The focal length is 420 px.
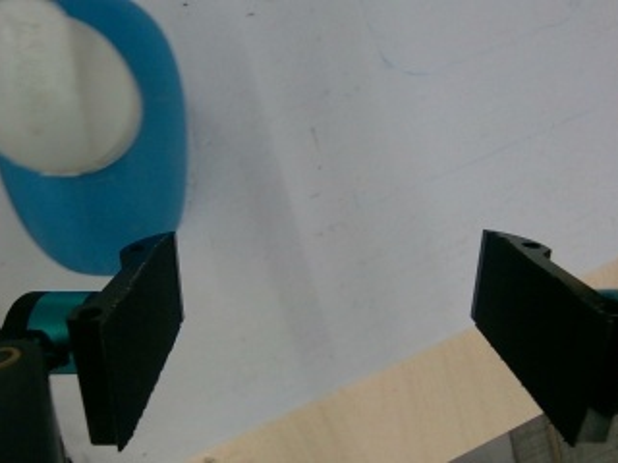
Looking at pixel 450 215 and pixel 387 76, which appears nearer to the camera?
pixel 387 76

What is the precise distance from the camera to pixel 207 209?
0.28m

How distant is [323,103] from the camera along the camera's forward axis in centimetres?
29.1

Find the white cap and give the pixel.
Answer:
(56, 91)

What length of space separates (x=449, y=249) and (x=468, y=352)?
86 millimetres

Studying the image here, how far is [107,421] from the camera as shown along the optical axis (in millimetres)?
68

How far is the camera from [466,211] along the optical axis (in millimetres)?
329

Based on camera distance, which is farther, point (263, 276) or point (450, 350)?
point (450, 350)

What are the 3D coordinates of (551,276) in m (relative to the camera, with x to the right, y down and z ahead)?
(0.044, 0.008, 0.080)

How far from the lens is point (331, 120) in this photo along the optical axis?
11.56 inches

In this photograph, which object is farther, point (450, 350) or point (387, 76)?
point (450, 350)

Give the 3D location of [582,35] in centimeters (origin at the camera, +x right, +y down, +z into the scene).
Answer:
(20.9, -15.1, 33.4)

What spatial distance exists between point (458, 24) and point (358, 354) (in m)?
0.25

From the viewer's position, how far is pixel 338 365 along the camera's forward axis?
318 millimetres

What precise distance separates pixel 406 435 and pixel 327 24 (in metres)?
0.32

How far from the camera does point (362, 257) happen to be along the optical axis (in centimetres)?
31.2

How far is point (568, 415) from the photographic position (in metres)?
0.08

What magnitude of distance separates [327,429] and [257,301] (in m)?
0.12
